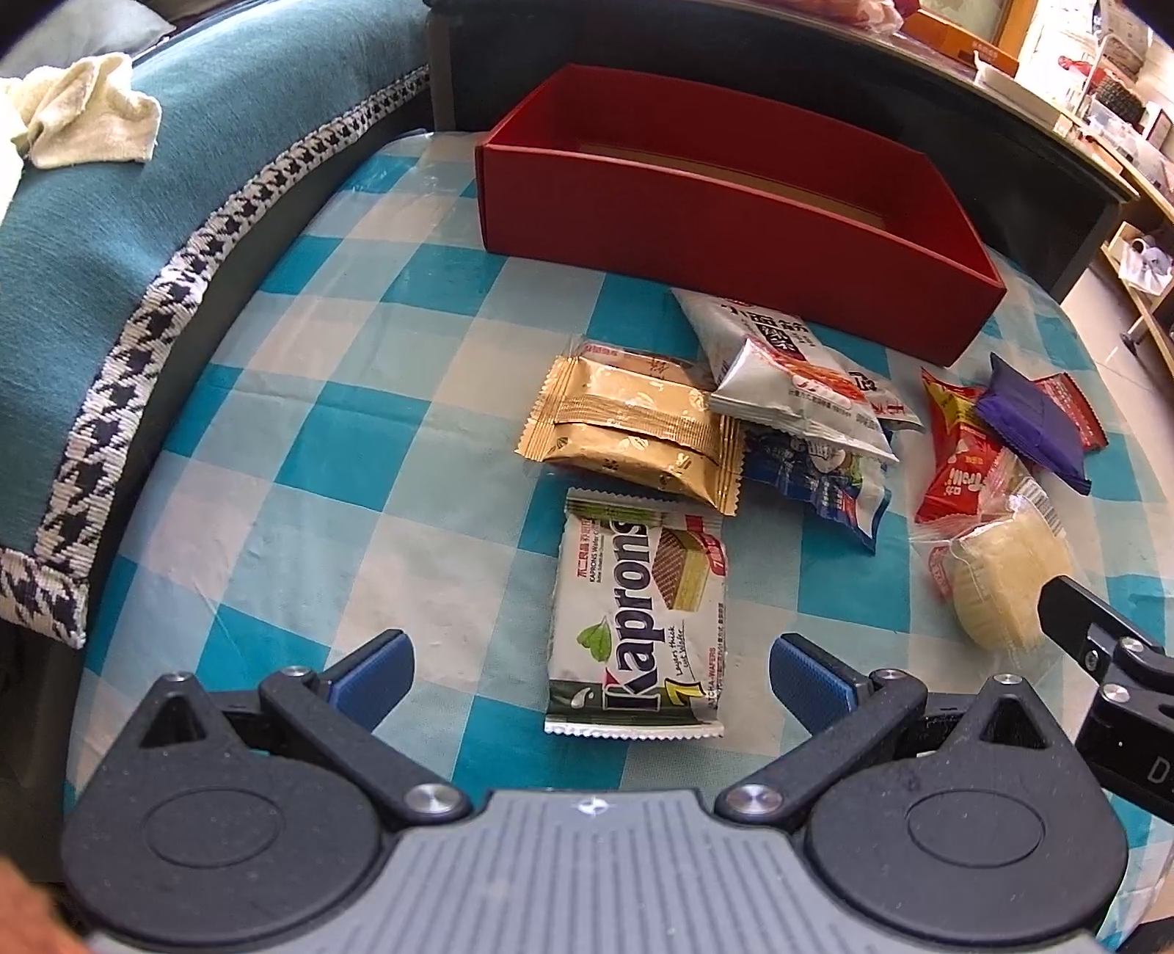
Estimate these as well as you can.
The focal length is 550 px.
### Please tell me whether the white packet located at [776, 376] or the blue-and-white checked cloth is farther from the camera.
the blue-and-white checked cloth

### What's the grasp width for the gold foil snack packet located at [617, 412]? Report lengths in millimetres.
around 78 mm

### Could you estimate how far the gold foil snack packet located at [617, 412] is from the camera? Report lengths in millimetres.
around 191 mm

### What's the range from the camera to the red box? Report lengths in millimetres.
around 218 mm

